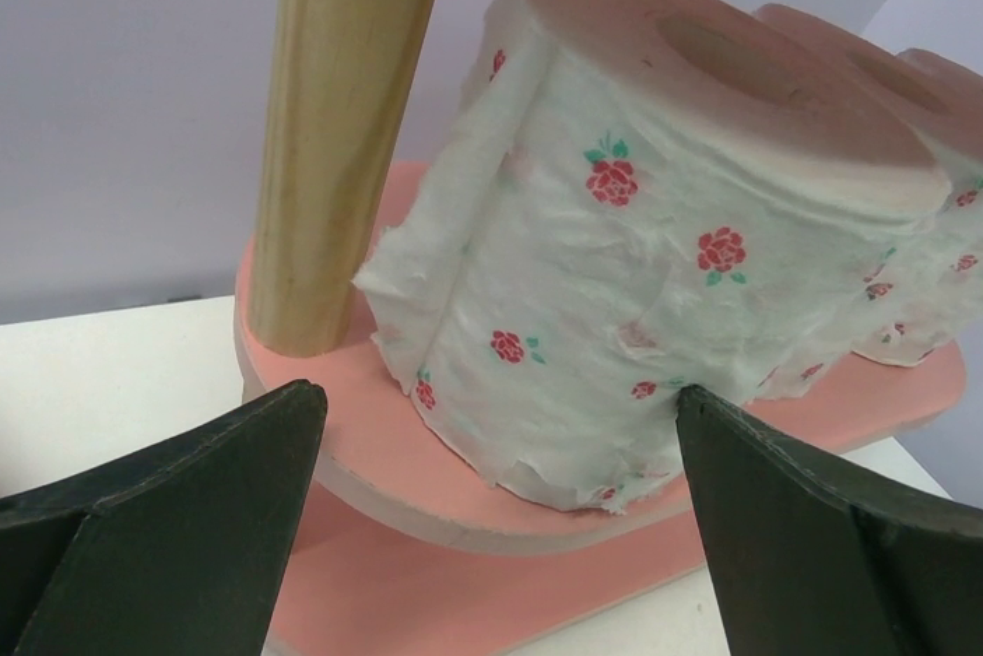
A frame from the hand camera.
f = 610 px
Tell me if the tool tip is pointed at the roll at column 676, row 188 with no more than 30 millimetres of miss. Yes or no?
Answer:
No
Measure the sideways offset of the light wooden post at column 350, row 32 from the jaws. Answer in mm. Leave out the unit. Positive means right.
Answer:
-28
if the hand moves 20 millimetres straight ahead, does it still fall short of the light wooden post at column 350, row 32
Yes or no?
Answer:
Yes
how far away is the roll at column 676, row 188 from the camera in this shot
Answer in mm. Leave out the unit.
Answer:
103
